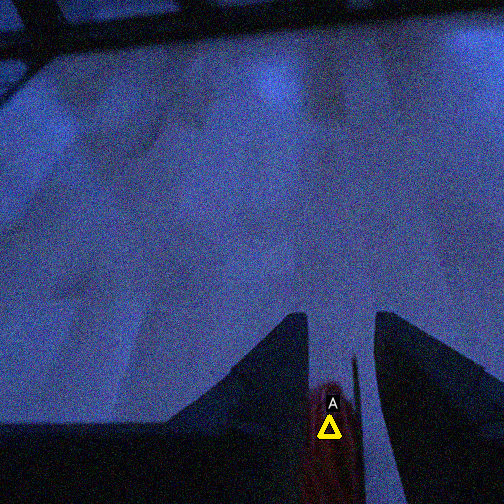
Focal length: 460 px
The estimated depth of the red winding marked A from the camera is 19 centimeters.
